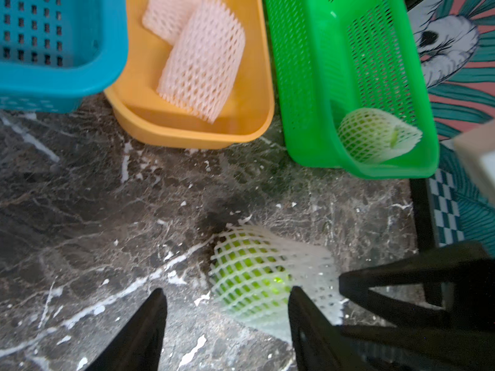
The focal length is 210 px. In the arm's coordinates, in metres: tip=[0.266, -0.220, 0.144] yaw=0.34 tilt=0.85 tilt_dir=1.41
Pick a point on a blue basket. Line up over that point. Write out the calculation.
Blue basket: pixel (23, 54)
Going straight down, the gripper lands at: (163, 265)
Offset right in the picture ~ -0.134 m
Offset up in the picture ~ 0.173 m
Picture right, in the arm's axes = (cos(yaw), sin(yaw)) = (cos(0.34), sin(0.34)) = (0.943, 0.333)
Picture up, in the arm's axes = (-sin(yaw), cos(yaw)) = (-0.333, 0.943)
Move = offset right * picture right + offset up * picture up = -0.134 * (0.943, 0.333) + 0.173 * (-0.333, 0.943) = (-0.184, 0.119) m
Goal = tip + move = (0.266, -0.220) + (-0.184, 0.119) = (0.082, -0.101) m
Distance to move = sqrt((-0.184)**2 + 0.119**2) = 0.219 m
Lined up to begin with (within 0.02 m)? 0.219 >= 0.02, so no
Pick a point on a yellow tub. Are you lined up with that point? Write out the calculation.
Yellow tub: pixel (238, 125)
Going straight down, the gripper lands at: (163, 265)
Offset right in the picture ~ 0.076 m
Offset up in the picture ~ 0.150 m
Picture right, in the arm's axes = (cos(yaw), sin(yaw)) = (cos(0.34), sin(0.34)) = (0.943, 0.333)
Picture up, in the arm's axes = (-sin(yaw), cos(yaw)) = (-0.333, 0.943)
Move = offset right * picture right + offset up * picture up = 0.076 * (0.943, 0.333) + 0.150 * (-0.333, 0.943) = (0.022, 0.167) m
Goal = tip + move = (0.266, -0.220) + (0.022, 0.167) = (0.288, -0.053) m
Distance to move = sqrt(0.022**2 + 0.167**2) = 0.168 m
Lined up (within 0.02 m)? 0.168 >= 0.02, so no
